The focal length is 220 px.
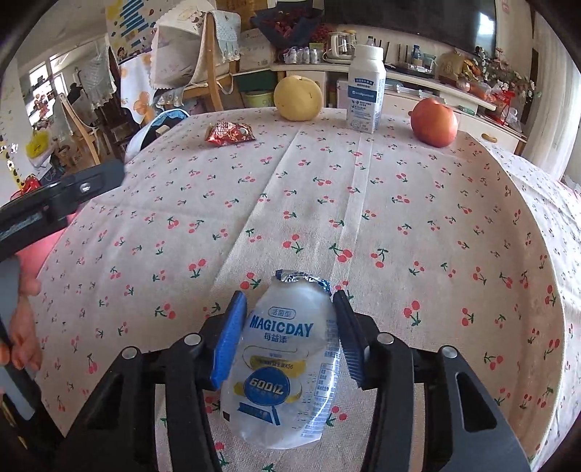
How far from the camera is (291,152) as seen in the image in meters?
0.26

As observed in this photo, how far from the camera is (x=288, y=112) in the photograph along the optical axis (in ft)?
1.02

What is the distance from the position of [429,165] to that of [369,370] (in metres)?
0.26

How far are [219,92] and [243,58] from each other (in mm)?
337

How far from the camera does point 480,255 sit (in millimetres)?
142

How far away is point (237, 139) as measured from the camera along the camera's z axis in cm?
28.1

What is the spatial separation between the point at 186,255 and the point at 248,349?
106mm

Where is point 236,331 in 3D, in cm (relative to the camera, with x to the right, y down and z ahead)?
(-2.5, 4.1, 9.3)

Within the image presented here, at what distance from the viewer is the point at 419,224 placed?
0.17 m

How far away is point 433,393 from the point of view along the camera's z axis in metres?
0.05

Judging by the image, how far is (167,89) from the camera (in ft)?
3.47

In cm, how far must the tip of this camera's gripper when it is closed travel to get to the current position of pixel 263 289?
2.5

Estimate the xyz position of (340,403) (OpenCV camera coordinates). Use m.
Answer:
(0.026, 0.087, 0.094)

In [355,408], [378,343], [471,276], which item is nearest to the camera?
[378,343]

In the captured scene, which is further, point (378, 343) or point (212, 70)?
point (212, 70)

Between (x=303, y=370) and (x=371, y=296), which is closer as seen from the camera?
(x=303, y=370)

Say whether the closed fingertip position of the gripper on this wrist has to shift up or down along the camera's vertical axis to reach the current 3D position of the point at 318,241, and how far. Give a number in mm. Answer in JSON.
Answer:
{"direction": "up", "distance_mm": 36}

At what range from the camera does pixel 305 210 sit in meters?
0.19

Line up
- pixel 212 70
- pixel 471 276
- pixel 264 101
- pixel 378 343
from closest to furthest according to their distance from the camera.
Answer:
pixel 378 343 < pixel 471 276 < pixel 212 70 < pixel 264 101

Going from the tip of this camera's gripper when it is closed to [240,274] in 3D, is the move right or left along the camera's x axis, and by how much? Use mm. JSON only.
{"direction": "left", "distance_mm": 37}

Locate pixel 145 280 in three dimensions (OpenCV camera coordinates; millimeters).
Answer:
(-119, 33, 151)

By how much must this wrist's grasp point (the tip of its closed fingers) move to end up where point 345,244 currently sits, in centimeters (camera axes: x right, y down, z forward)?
(3.8, -3.3, 3.3)

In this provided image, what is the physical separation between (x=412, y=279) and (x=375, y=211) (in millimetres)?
69

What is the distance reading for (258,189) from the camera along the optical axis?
21.2cm

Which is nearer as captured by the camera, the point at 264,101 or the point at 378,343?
the point at 378,343

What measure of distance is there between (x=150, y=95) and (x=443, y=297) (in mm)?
1548

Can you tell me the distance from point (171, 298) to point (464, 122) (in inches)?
62.70
